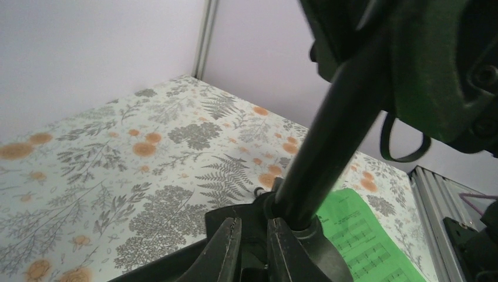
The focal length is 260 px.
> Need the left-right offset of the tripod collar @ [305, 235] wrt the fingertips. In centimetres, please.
right: 2.2 centimetres
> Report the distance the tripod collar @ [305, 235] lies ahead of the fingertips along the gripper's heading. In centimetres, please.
1.1 centimetres
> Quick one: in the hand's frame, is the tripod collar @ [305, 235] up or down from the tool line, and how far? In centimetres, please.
down: 1.2 centimetres
